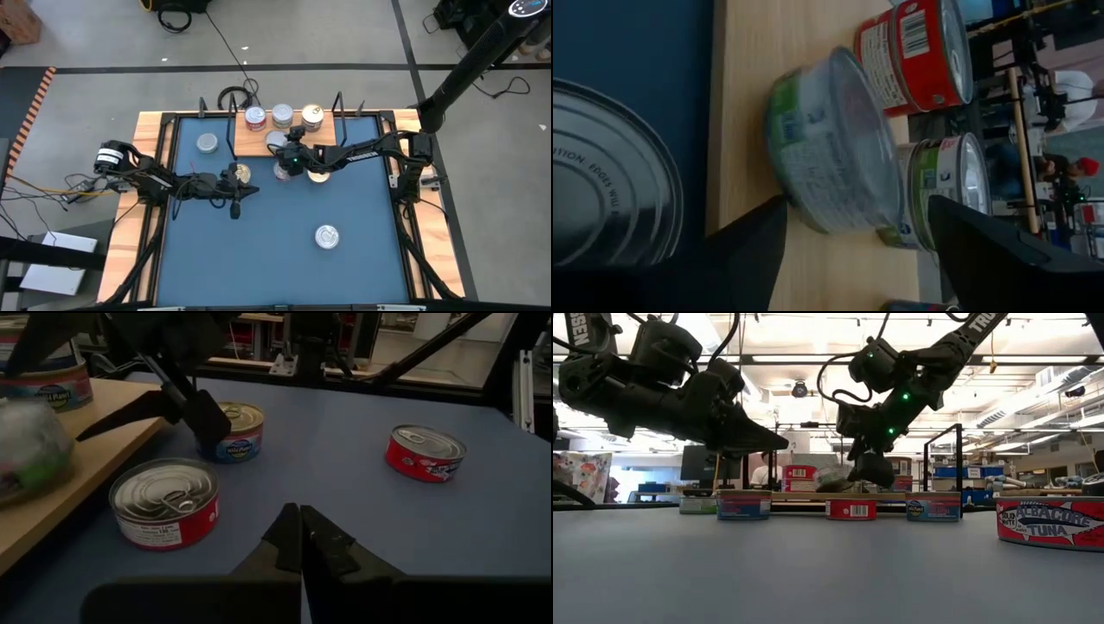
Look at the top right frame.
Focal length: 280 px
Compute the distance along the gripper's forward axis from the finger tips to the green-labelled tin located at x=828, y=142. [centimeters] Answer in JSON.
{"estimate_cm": 0.7}

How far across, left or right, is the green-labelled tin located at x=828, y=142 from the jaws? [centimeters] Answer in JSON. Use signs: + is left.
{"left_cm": 1.1}

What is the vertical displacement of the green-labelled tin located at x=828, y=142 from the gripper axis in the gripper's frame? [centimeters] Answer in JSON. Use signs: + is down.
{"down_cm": -2.3}

